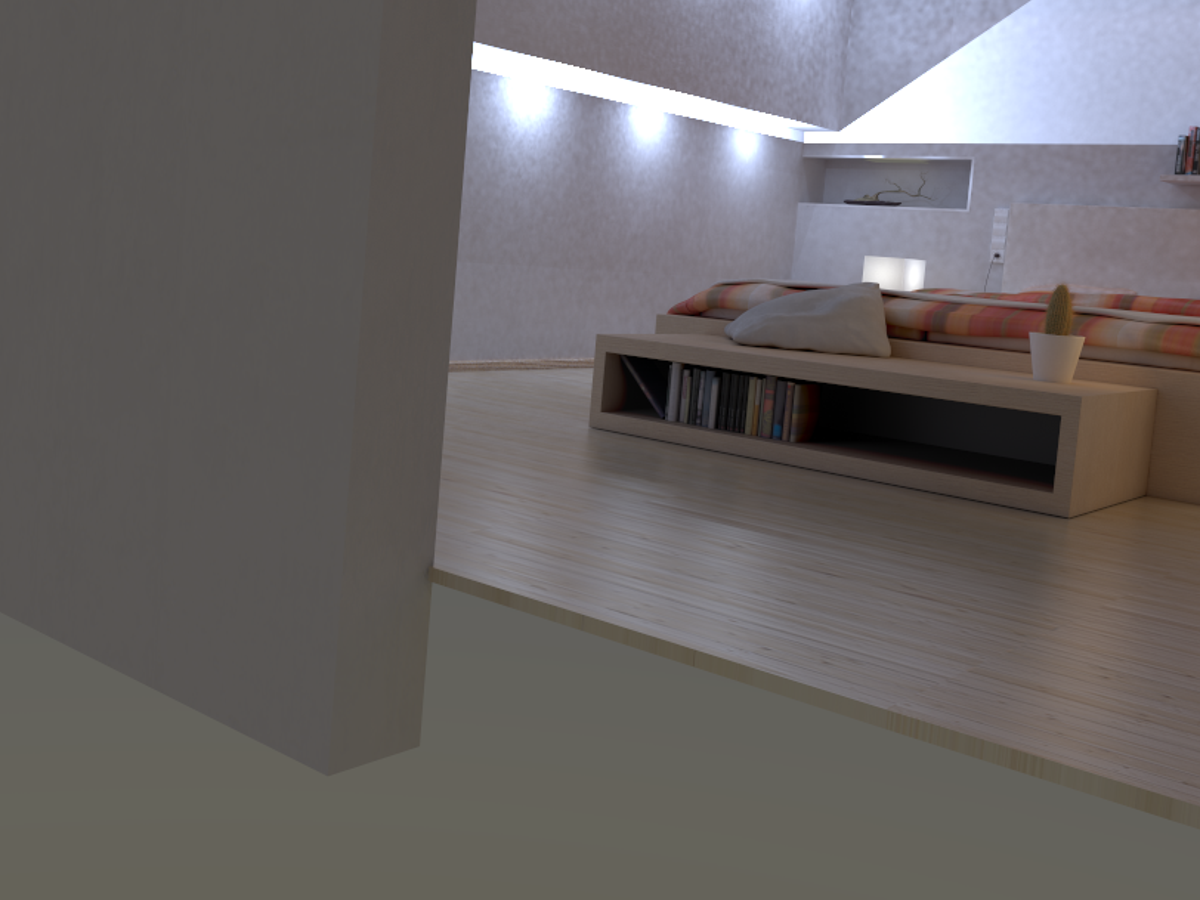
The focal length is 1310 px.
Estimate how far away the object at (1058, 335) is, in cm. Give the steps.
Edges: (1067, 285), (1036, 380)
Actual span ≈ 28.0 cm
Span in the image = √((1067 − 1036)² + (380 − 285)²) = 100 px
Distance from the camera = focal length × actual span / span in the image = 1310 × 28.0 / 100 = 366.8 cm
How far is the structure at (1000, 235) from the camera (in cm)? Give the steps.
Edges: (1002, 207), (996, 264)
Actual span ≈ 30.7 cm
Span in the image = √((1002 − 996)² + (264 − 207)²) = 57 px
Distance from the camera = focal length × actual span / span in the image = 1310 × 30.7 / 57 = 705.6 cm
